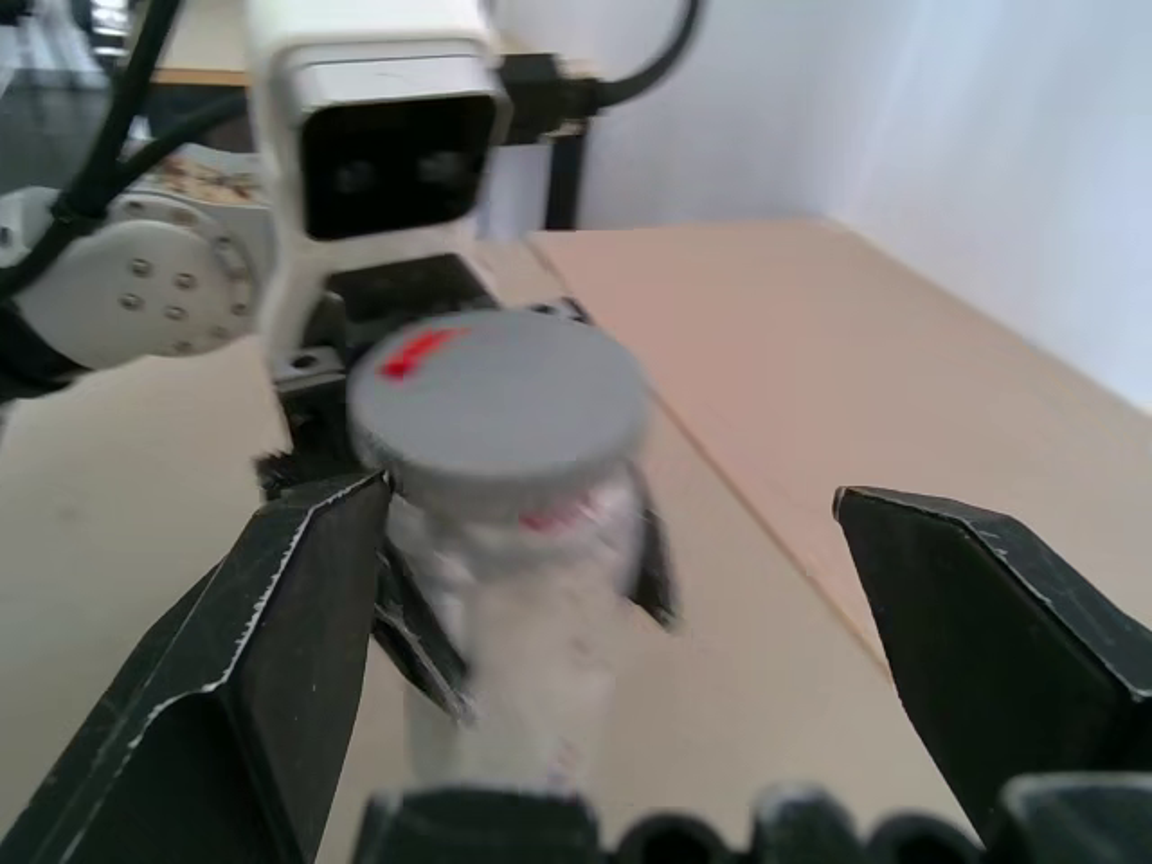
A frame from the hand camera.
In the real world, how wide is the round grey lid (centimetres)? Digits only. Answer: 4.7
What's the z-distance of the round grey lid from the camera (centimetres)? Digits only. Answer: 11.4
